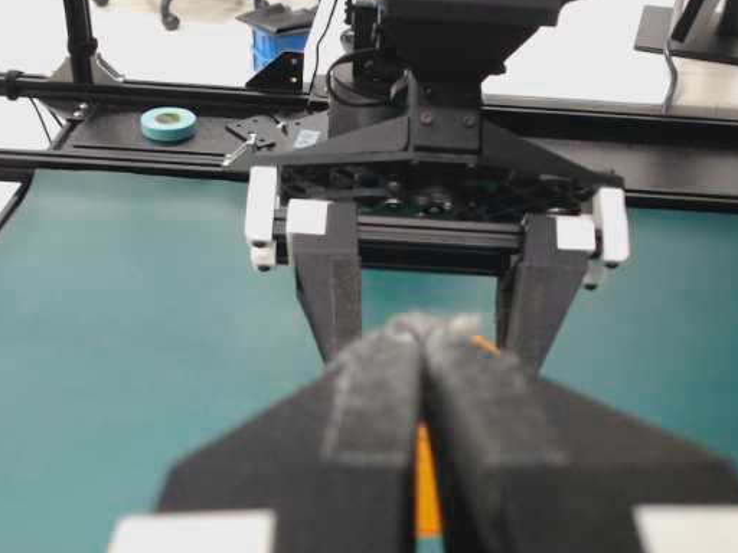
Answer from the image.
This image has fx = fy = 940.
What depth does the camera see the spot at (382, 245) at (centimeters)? about 28.8 centimeters
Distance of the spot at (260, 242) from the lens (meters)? about 0.280 meters
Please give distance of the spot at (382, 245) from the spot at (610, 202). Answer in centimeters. about 7.0 centimeters
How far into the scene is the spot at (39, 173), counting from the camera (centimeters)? about 78.0 centimeters
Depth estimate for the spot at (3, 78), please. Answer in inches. about 36.2 inches
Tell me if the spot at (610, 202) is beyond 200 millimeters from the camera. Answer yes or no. yes
